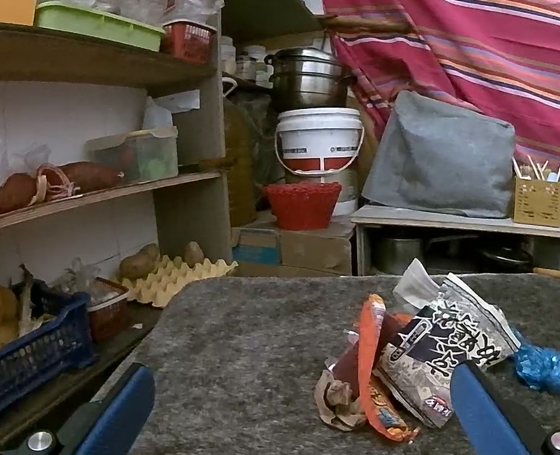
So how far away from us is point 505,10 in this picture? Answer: Depth: 969 millimeters.
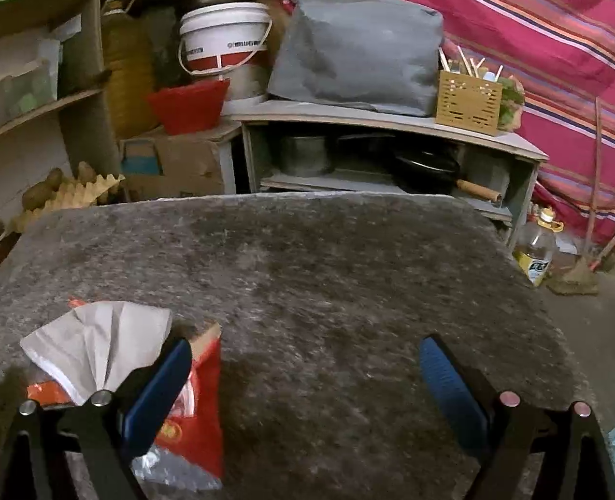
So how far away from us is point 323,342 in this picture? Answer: Depth: 209 millimeters.
